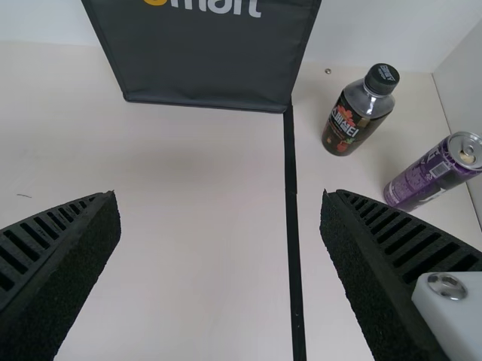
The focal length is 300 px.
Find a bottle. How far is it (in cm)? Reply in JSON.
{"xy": [364, 104], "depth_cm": 39.7}
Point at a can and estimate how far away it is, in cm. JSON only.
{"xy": [453, 162], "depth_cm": 34.4}
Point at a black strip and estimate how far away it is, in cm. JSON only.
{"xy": [290, 161], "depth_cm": 49.8}
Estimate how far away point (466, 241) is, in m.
0.461
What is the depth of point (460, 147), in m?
0.348
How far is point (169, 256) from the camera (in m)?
0.418
